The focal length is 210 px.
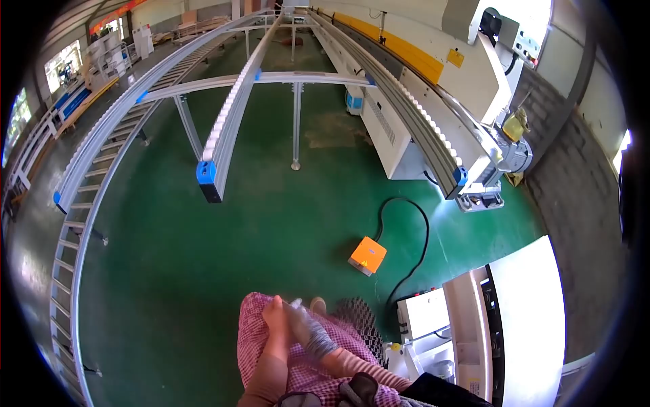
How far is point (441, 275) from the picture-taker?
4.044 feet

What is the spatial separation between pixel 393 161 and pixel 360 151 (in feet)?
1.769

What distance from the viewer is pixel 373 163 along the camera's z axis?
6.079 ft

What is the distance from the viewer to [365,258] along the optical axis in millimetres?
1188

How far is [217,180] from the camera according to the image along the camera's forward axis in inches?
19.33

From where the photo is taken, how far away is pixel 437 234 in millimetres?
1467

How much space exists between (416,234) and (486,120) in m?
1.016

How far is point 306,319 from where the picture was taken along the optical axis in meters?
0.442

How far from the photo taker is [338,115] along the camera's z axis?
2.184 metres

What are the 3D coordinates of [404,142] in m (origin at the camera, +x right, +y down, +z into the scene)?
(0.570, -0.369, 1.273)

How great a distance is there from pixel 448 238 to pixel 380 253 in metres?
0.711

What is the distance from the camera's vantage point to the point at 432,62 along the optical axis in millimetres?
877

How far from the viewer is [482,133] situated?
2.426 ft

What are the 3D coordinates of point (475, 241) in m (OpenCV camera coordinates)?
(1.377, 0.388, 1.422)

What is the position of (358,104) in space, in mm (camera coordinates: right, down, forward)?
(364, -855, 1758)

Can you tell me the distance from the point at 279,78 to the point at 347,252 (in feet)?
3.870

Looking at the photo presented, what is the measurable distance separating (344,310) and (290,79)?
3.911 ft
